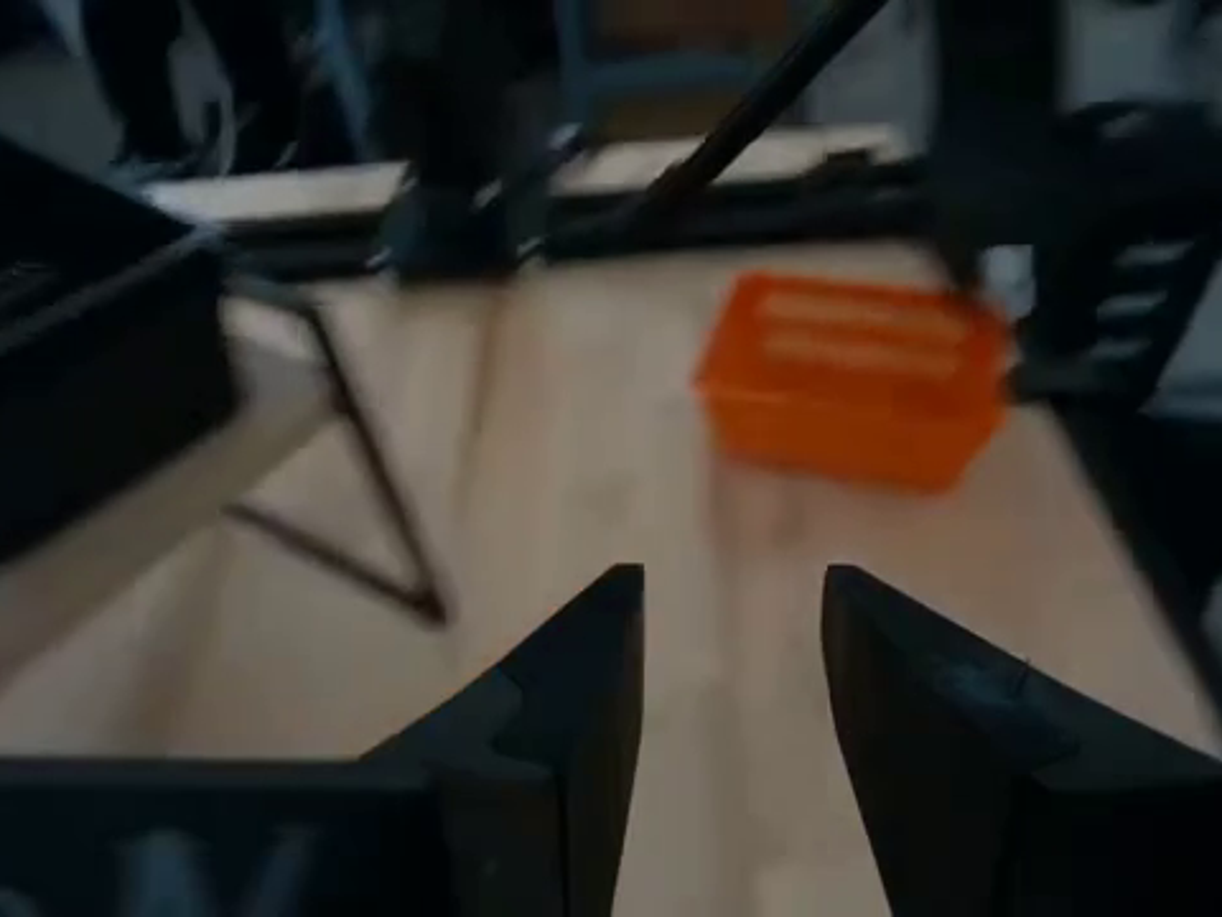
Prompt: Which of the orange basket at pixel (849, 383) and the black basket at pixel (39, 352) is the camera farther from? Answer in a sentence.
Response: The orange basket is farther.

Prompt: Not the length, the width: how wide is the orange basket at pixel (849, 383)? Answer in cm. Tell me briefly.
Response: Around 15.7 centimeters across.

